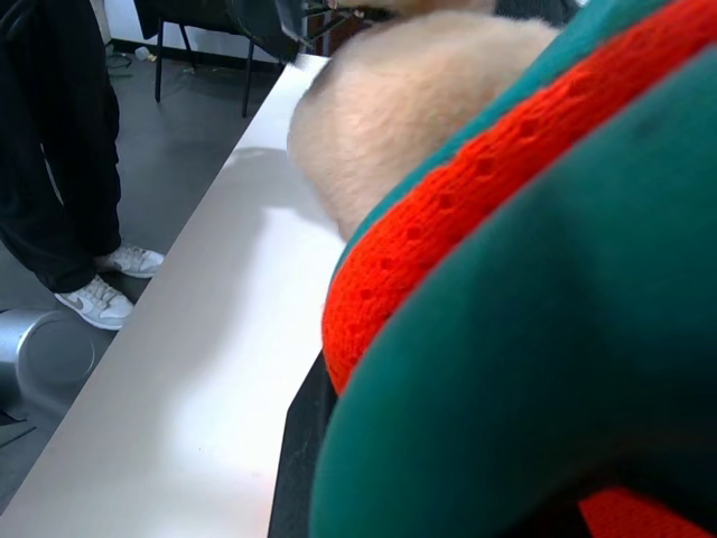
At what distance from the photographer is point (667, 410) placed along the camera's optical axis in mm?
56

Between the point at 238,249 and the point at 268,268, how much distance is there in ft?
0.099

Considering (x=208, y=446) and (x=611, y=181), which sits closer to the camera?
(x=611, y=181)

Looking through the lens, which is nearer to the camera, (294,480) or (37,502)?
(294,480)

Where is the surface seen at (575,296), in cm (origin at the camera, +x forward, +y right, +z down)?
(5.5, 2.8, 0.3)

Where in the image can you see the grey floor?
(168, 147)

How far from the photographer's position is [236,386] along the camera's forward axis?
25.3 centimetres

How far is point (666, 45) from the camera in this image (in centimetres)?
4.9

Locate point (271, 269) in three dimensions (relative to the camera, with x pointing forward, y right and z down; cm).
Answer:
(32.0, -5.9, 0.0)

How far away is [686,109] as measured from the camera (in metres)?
0.048

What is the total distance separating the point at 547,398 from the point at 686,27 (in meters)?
0.047

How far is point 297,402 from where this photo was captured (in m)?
0.071

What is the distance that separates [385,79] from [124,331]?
0.813ft

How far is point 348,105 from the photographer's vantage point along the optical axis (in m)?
0.082

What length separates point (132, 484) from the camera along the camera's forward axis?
0.209m

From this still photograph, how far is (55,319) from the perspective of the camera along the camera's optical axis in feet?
1.237

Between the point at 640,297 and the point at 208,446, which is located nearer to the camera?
the point at 640,297
